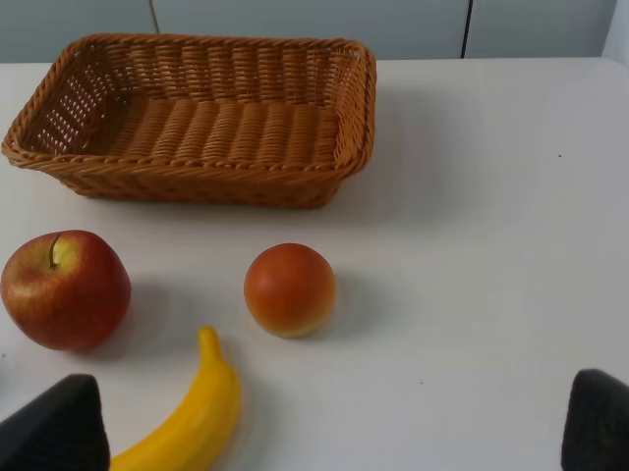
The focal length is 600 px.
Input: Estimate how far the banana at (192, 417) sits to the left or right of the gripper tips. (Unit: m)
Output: 0.07 m to the left
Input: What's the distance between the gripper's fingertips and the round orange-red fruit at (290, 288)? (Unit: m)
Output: 0.28 m
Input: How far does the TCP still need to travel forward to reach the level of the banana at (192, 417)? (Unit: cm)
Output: 19 cm
